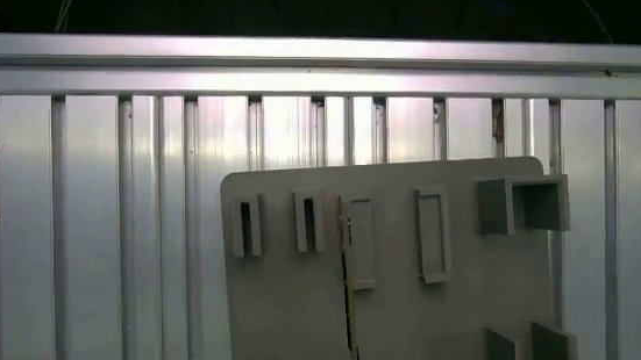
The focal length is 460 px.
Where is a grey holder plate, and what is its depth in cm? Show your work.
Location: (441, 286)
Opposite edges: (230, 311), (552, 296)
Size in pixels = sqrt((552 - 230)^2 + (311 - 296)^2) = 322 px
Physical size ≈ 20.8 cm
Depth = focal length * physical size / size in pixels = 460 * 20.8 / 322 = 29.7 cm
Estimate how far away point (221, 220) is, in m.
0.288
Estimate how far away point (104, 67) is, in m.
0.288
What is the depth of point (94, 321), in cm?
28.1
